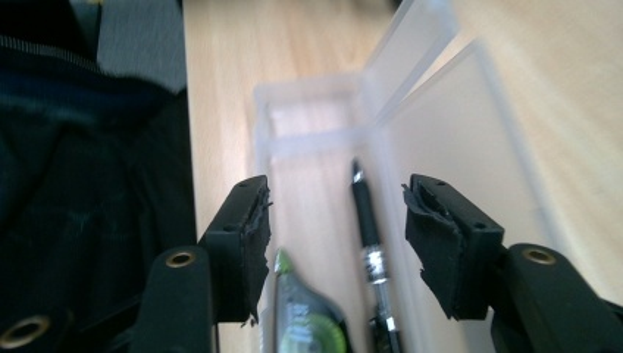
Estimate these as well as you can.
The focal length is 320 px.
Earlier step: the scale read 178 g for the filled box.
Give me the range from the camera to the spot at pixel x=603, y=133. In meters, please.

approx. 0.193 m

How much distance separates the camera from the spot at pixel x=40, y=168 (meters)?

approx. 0.202 m

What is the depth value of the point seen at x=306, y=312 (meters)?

approx. 0.168 m

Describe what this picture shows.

A black two-fingered gripper is held over a translucent plastic box on a light wood surface, with a black and silver pen and a dark grey and green object inside the box and dark fabric to the left.

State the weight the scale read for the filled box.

178 g

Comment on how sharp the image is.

The image is rather soft, with the background noticeably blurry.

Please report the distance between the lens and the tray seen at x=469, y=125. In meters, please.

approx. 0.205 m

